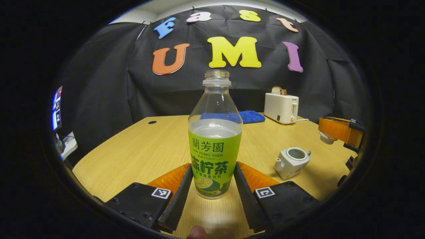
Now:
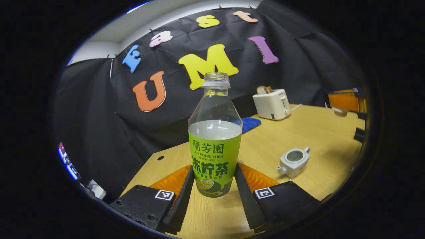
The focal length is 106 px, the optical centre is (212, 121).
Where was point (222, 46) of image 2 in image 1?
[254, 40]
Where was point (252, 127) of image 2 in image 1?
[255, 121]
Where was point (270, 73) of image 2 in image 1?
[289, 80]
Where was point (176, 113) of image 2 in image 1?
[185, 85]
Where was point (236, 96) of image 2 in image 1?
[250, 87]
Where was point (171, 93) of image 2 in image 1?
[189, 65]
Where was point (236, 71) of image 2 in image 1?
[259, 65]
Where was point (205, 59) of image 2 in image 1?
[233, 45]
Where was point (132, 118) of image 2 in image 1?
[140, 78]
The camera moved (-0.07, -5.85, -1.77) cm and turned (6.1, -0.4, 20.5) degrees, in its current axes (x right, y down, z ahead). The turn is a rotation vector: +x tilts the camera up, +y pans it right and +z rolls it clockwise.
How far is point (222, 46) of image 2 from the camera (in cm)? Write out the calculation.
In image 1: (254, 40)
Lens distortion: too large to triangulate
Depth by eye ≈ 53.3 cm
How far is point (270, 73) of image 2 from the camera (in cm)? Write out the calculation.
In image 1: (289, 80)
Lens distortion: too large to triangulate
Depth by eye ≈ 57.0 cm
